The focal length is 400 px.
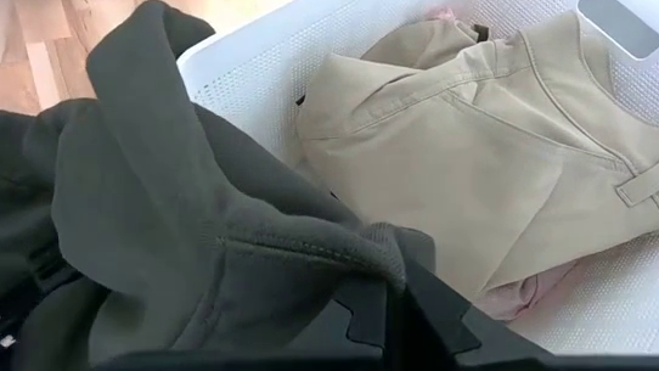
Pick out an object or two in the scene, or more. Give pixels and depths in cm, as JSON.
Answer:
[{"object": "pale pink garment", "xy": [514, 292], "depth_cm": 28.9}]

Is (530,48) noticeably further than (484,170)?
Yes

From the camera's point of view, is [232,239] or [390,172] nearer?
[232,239]

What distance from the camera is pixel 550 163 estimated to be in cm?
24.1

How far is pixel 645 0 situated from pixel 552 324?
0.933ft

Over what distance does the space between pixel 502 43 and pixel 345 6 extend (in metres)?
0.14

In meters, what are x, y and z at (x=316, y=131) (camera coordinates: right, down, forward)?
(-0.009, -0.038, 0.282)

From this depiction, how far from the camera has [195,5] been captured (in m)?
0.51

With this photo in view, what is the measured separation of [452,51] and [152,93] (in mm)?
256

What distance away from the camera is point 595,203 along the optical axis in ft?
0.84

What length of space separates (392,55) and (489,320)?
0.29 meters

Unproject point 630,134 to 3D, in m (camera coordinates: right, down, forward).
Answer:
(0.219, -0.037, 0.273)

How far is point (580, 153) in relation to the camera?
0.856 ft

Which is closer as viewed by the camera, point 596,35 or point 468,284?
point 468,284

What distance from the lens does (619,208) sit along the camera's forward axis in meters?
0.26

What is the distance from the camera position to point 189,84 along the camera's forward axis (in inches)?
8.90

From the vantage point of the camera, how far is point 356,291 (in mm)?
78

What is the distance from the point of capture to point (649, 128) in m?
0.28
